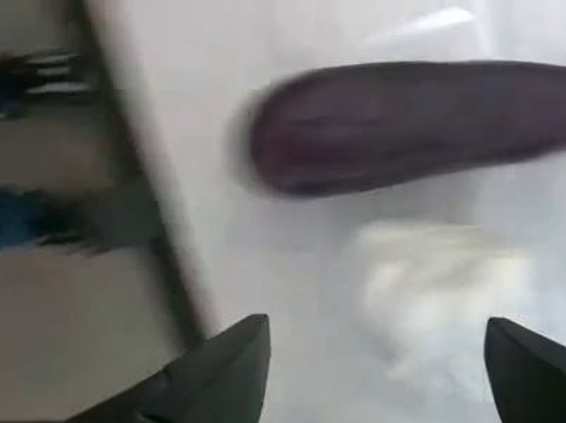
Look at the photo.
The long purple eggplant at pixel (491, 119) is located 0.077 m from the end effector's fingertips.
